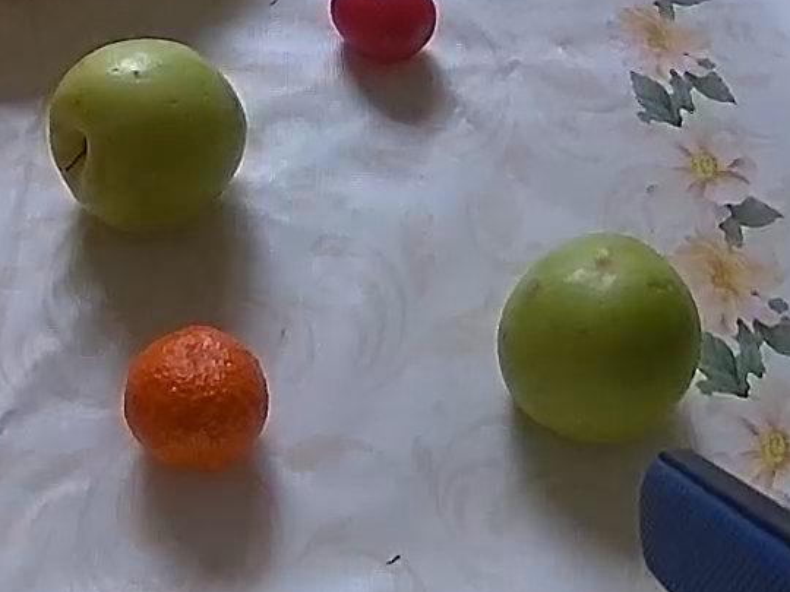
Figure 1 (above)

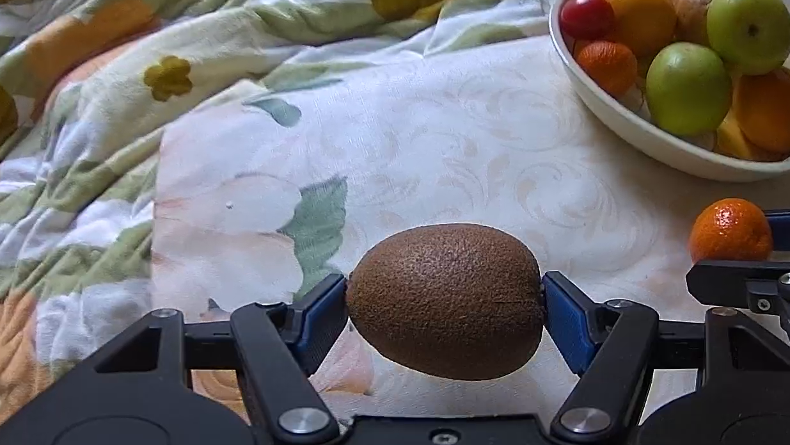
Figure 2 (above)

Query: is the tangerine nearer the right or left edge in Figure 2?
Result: Right.
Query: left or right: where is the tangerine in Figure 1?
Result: Left.
